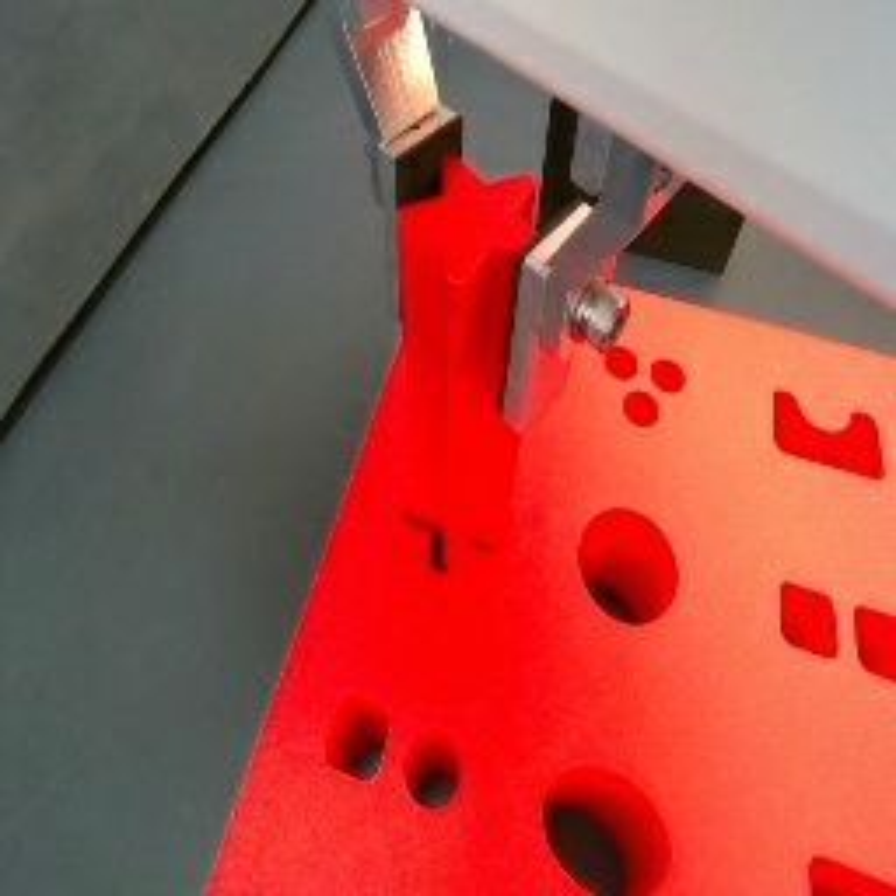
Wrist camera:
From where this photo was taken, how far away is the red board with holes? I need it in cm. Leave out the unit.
18.1
